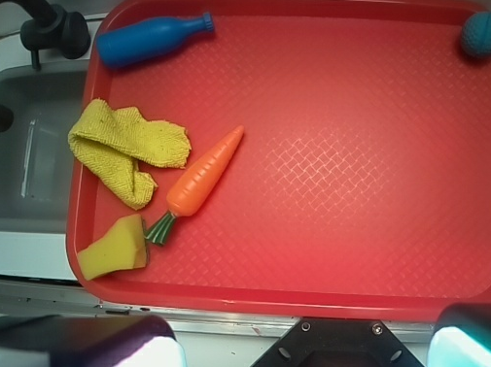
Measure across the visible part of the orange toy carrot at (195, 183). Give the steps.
Real span ≈ 2.7 cm
Edges: (184, 174), (208, 194)
Span in the image = sqrt((208 - 184)^2 + (194 - 174)^2) = 31 px
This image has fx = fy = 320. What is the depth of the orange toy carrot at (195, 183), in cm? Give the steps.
Depth = focal length * real span / span in the image = 320 * 2.7 / 31 = 27.9 cm
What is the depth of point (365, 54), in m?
0.30
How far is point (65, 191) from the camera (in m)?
0.31
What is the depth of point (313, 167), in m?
0.29
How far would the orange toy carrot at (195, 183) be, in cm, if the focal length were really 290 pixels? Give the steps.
Depth = focal length * real span / span in the image = 290 * 2.7 / 31 = 25.3 cm
